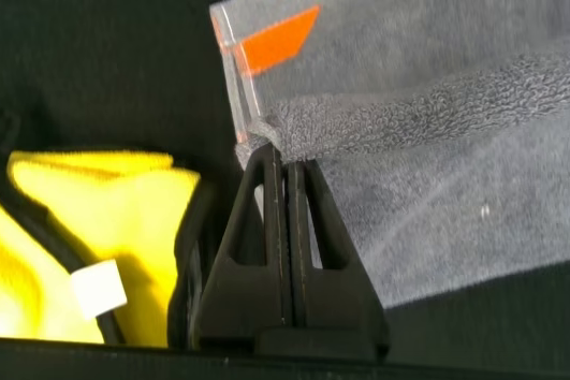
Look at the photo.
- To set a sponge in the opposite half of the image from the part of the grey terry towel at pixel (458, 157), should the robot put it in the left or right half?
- left
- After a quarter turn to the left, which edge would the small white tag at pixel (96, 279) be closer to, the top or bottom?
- bottom
